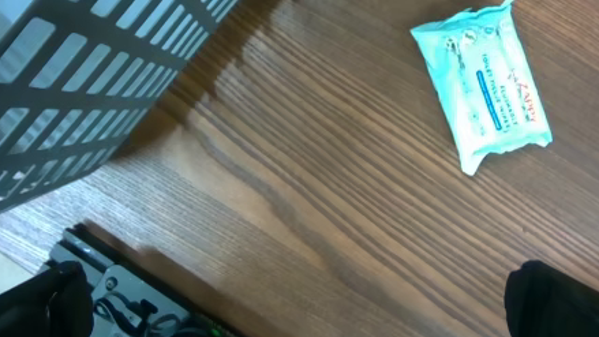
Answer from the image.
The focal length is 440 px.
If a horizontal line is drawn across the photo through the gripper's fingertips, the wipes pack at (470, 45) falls above it.
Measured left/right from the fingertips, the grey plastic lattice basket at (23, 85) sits 10 cm to the left.
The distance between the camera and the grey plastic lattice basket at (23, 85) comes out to 16 cm.
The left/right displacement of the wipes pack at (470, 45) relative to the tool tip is 13 cm to the right.
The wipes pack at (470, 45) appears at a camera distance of 34 cm.
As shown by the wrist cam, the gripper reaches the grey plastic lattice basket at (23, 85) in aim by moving up.
